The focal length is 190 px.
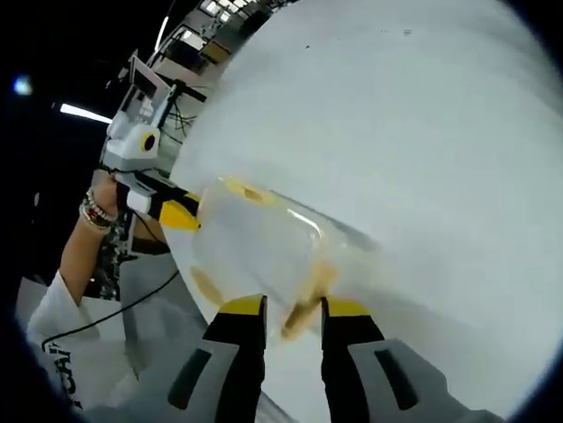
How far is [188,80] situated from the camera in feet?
11.757

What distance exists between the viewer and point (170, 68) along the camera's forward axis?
10.237ft

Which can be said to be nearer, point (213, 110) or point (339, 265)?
point (339, 265)

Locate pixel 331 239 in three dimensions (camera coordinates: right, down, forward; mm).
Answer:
(50, 28, 183)

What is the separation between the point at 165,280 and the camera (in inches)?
15.00

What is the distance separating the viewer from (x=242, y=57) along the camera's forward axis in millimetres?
551

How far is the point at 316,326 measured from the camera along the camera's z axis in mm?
171

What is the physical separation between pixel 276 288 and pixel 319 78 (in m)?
0.314

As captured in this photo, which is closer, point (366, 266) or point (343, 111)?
point (366, 266)

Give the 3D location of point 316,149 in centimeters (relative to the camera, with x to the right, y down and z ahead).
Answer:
(4.3, -7.6, 22.3)

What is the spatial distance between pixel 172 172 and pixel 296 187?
2.056ft

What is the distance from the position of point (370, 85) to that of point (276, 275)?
0.267 meters

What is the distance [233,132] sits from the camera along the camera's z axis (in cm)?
37.6

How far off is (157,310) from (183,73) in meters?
5.268

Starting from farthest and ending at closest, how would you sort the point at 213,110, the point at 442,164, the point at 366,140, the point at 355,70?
the point at 213,110
the point at 355,70
the point at 366,140
the point at 442,164

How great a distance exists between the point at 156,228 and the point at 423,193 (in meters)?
2.367

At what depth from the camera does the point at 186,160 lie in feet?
1.800

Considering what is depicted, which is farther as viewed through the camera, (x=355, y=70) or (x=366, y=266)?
(x=355, y=70)

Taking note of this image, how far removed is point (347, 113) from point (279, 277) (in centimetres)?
21.3

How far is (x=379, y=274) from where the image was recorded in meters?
0.146

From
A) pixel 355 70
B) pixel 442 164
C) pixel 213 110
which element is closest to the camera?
pixel 442 164

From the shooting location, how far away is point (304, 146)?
23.6 centimetres

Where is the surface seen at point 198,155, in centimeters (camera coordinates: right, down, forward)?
(-23.2, -15.6, 48.3)
